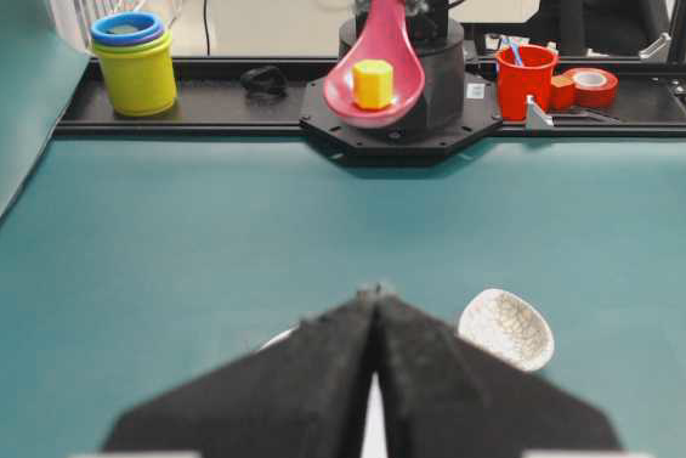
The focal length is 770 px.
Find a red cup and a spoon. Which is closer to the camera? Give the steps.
Red cup: pixel (529, 79), depth ≈ 77.0 cm
Spoon: pixel (384, 41), depth ≈ 69.4 cm
Comparison: 69.4 < 77.0
Answer: spoon
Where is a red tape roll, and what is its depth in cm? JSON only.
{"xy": [595, 85], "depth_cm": 81.9}
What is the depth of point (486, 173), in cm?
70.6
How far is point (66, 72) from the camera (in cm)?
81.4
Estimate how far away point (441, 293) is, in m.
0.570
